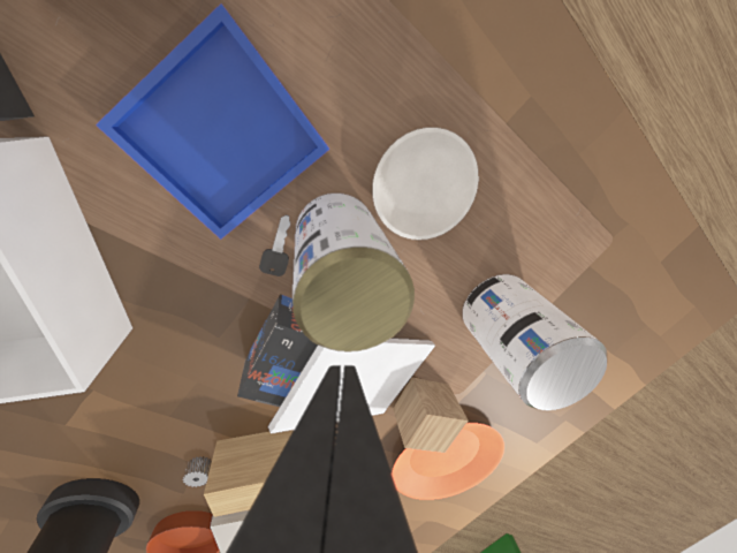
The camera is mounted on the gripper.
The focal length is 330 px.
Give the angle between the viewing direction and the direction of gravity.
roughly 29°

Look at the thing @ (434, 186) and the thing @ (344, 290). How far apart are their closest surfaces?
roughly 0.5 cm

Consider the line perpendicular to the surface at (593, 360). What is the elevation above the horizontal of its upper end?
roughly 90°

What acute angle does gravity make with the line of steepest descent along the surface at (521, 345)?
roughly 0°

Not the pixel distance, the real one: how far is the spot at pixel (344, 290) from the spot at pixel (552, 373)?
roughly 18.1 cm

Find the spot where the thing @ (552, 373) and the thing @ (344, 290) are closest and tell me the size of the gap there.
roughly 11.8 cm

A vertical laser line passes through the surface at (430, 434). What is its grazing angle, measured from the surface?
roughly 90°

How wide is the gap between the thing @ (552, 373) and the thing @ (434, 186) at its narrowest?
roughly 7.9 cm

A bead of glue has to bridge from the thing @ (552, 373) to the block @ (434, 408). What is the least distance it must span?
roughly 7.8 cm

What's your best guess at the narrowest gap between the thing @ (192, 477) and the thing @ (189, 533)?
roughly 7.7 cm

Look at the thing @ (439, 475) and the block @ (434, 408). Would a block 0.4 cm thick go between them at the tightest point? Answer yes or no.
yes

